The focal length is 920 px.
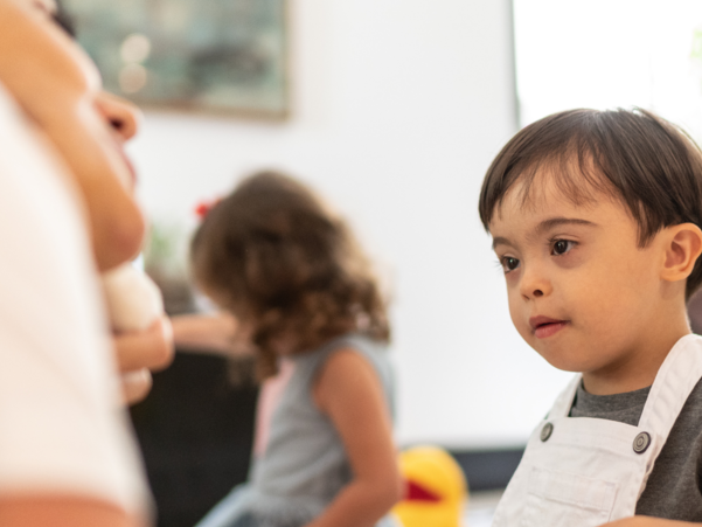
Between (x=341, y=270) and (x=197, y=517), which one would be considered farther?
(x=197, y=517)

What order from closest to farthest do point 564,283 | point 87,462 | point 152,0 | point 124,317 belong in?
point 87,462 → point 124,317 → point 564,283 → point 152,0

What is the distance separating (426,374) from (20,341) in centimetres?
319

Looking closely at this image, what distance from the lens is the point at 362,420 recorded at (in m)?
1.25

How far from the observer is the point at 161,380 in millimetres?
2080

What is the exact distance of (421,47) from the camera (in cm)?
357

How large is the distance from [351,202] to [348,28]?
0.65 m

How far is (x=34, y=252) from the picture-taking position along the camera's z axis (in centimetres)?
25

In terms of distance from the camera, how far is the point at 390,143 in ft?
11.4

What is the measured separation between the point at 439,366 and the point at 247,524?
214cm

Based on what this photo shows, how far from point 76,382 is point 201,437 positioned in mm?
1926

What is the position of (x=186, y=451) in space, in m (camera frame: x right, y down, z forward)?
(-0.37, 0.43, 2.11)

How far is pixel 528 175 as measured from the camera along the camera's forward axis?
30.8 inches

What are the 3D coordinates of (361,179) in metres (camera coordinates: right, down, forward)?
(0.04, -0.31, 3.41)

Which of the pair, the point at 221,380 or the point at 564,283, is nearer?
the point at 564,283

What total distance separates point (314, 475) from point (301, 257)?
12.7 inches

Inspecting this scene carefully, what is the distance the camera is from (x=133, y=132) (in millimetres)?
614

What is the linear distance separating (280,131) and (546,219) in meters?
2.65

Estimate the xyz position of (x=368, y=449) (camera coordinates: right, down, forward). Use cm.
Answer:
(2, 25, 123)

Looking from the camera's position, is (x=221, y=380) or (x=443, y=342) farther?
(x=443, y=342)

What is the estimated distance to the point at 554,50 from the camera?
383 centimetres

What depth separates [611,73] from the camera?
13.0 ft

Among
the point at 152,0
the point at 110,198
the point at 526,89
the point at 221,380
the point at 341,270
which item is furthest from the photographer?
the point at 526,89
